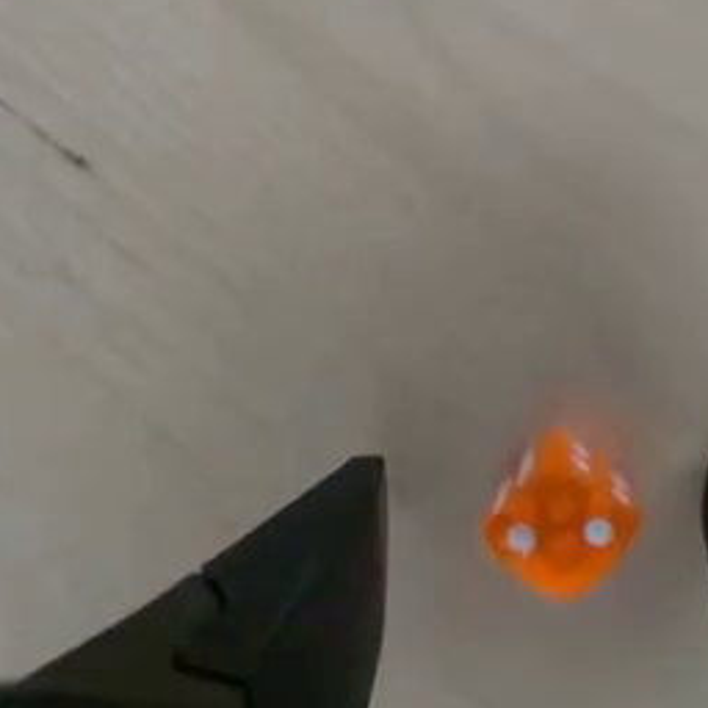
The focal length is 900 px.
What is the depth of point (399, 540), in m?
0.110
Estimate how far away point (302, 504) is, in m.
0.088
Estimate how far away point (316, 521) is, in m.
0.084
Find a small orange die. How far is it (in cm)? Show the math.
Location: (562, 524)
Edge pixels: (522, 581), (605, 457)
Size in the image = sqrt((605 - 522)^2 + (581 - 457)^2) = 149 px
True size ≈ 1.7 cm
Depth = focal length * true size / size in the image = 900 * 1.7 / 149 = 10.3 cm
